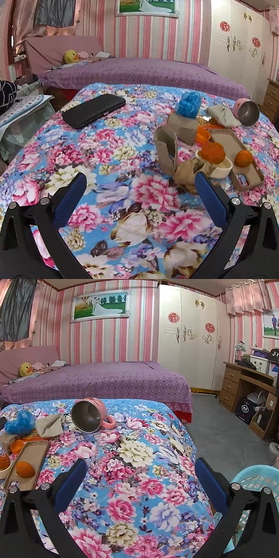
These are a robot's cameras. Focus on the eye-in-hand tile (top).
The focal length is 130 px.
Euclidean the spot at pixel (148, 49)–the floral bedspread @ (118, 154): 2890 mm
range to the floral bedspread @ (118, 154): 198 mm
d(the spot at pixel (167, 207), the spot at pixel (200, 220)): 40 mm
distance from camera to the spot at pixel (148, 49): 2339 mm
